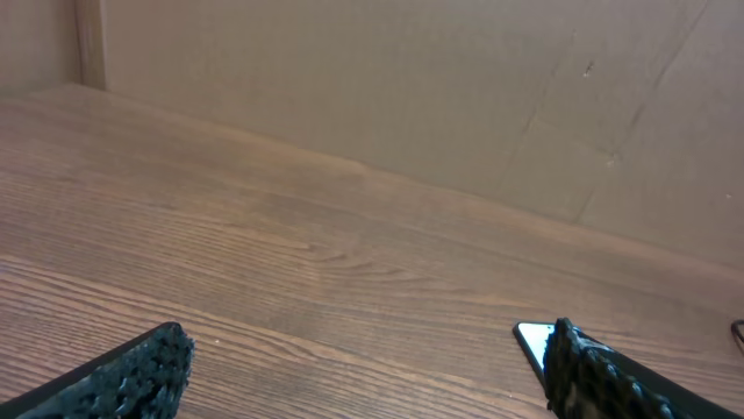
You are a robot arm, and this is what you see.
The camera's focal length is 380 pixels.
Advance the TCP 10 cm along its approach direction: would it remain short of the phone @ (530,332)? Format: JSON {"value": true}
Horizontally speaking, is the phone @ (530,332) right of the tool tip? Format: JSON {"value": true}
